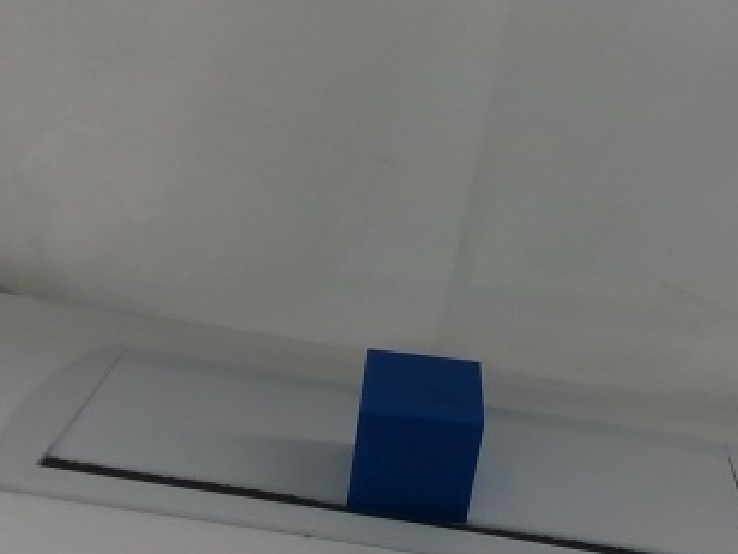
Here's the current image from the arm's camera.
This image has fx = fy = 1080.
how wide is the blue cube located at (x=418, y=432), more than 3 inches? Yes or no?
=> no
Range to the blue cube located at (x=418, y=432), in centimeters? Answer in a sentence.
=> Seen from the camera, the blue cube located at (x=418, y=432) lies at a depth of 40.7 centimeters.
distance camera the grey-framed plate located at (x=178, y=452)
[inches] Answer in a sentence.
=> From the viewpoint of this photo, the grey-framed plate located at (x=178, y=452) is 17.4 inches away.
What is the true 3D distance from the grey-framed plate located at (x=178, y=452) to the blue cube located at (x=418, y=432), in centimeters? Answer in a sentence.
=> Measured in 3D, the distance from the grey-framed plate located at (x=178, y=452) to the blue cube located at (x=418, y=432) is 10.6 centimeters.
